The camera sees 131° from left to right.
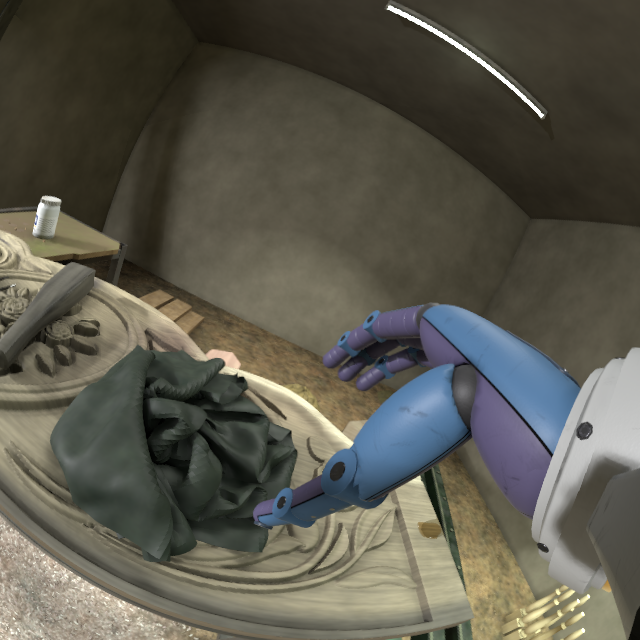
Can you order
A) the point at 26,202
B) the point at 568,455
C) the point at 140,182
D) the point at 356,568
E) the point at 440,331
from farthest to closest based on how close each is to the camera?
the point at 140,182
the point at 26,202
the point at 356,568
the point at 440,331
the point at 568,455

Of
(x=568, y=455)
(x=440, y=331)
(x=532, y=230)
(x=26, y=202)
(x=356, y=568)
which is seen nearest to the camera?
(x=568, y=455)

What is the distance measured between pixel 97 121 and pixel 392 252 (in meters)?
3.20

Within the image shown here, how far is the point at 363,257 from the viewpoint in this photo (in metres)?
2.72

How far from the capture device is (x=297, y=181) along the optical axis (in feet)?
8.11

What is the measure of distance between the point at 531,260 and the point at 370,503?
132.90 inches

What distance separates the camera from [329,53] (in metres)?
1.66

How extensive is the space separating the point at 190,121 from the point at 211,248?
56.96 inches

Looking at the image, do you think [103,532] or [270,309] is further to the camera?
[270,309]

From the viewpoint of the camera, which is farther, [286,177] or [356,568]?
[286,177]

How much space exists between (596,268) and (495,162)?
1.40 meters

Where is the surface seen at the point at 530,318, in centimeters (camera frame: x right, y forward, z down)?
(206.8, 221.0, -1.5)

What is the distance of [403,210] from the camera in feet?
8.48

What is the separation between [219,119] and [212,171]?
0.59 metres

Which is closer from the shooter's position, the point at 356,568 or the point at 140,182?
the point at 356,568

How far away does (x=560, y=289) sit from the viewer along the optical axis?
1.93m

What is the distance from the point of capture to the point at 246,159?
2.38 metres

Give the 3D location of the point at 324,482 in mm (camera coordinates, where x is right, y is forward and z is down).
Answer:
(2, 98, 64)

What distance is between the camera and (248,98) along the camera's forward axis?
7.093 ft

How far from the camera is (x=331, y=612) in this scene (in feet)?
0.58

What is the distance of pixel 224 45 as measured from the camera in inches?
74.16

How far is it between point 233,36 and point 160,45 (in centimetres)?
74.7

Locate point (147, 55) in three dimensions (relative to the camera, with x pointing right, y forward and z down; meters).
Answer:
(-1.641, 1.423, -2.517)
